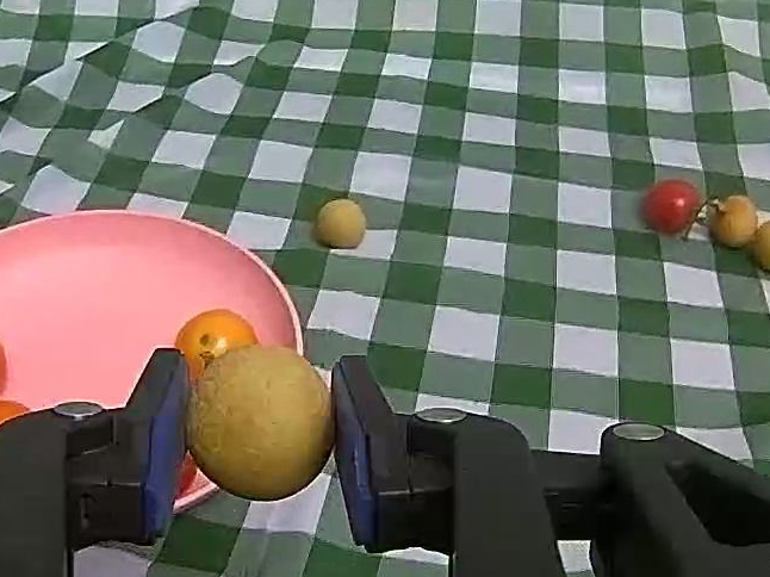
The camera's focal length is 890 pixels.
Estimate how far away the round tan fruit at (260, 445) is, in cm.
13.5
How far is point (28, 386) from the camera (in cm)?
39.1
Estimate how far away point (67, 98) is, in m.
0.59
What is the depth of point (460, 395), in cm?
39.0
